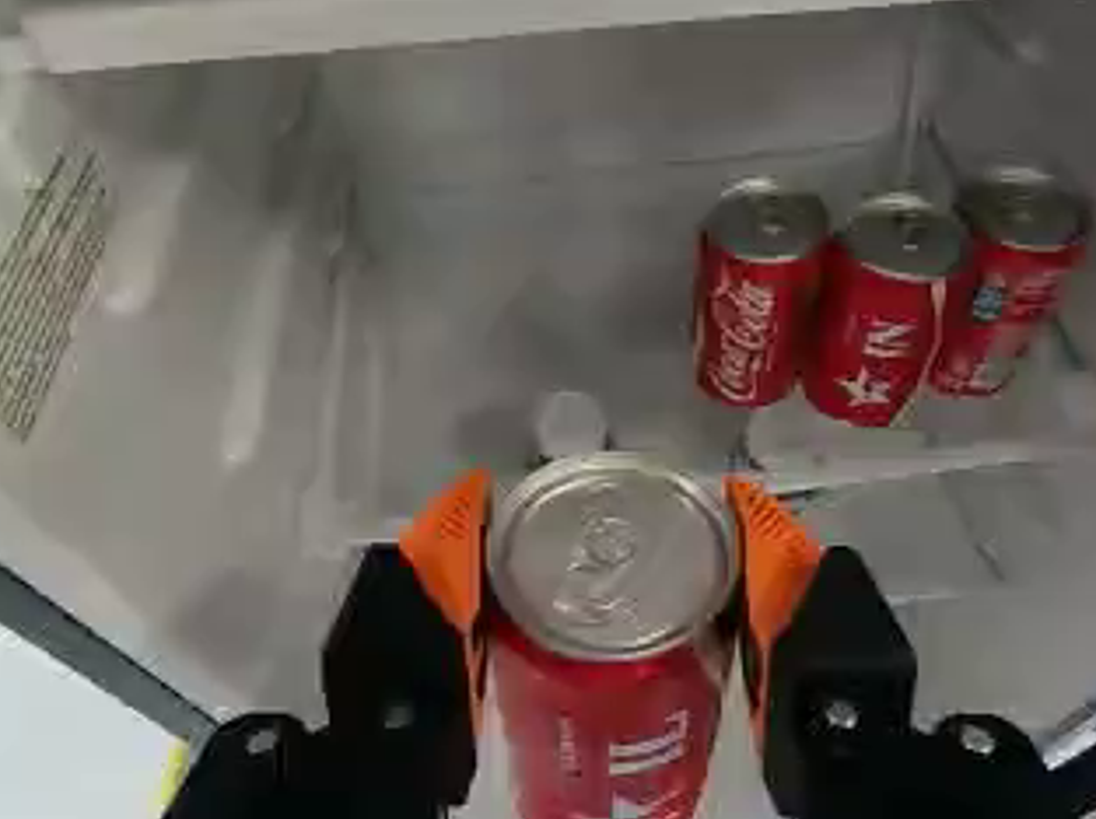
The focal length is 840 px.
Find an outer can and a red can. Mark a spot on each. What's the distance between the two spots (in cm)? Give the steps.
Outer can: pixel (1027, 218), depth ≈ 35.2 cm
Red can: pixel (898, 253), depth ≈ 34.1 cm
Offset in the image plane ≈ 6.1 cm
Depth offset = 35.2 - 34.1 = 1.1 cm
Straight-line distance = √(offset in the image plane² + depth offset²) = √(6.1² + 1.1²) = 6.2 cm
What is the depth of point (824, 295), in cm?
36.2
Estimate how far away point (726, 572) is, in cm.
16.8
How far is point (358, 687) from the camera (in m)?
0.13
